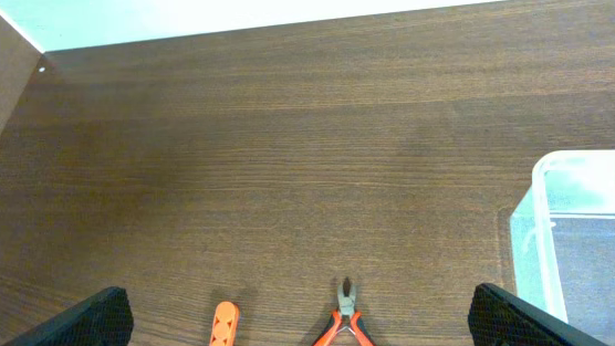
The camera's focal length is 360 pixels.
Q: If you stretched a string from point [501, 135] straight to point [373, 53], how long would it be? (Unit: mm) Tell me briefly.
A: I'd say 181 millimeters.
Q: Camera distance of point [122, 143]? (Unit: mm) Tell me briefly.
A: 469 millimeters from the camera.
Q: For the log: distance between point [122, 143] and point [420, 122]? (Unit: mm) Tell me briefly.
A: The distance is about 376 millimeters.
